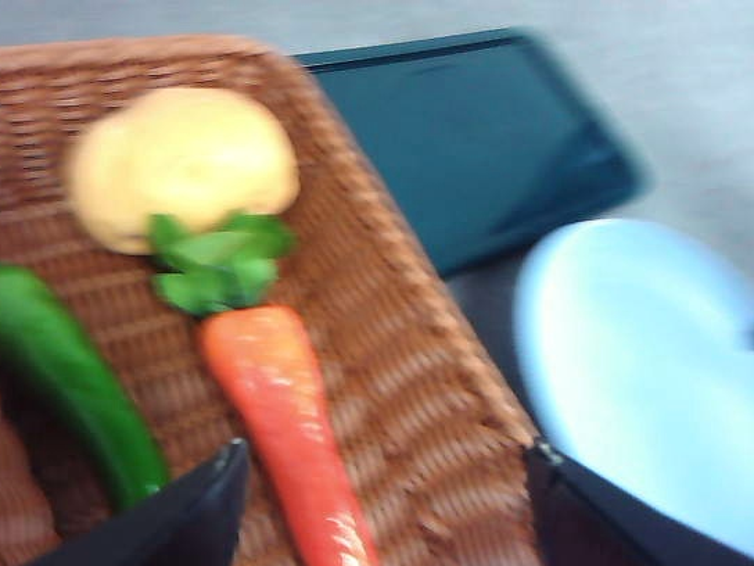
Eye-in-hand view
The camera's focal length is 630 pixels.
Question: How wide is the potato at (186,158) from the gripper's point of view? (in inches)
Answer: 2.3 in

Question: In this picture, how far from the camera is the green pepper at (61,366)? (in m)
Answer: 0.220 m

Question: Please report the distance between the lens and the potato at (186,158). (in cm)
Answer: 24.1 cm

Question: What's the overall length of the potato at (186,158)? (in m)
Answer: 0.090 m

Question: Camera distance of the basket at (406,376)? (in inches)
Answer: 10.7 in

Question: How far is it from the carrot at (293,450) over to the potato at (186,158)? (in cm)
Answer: 11.8 cm

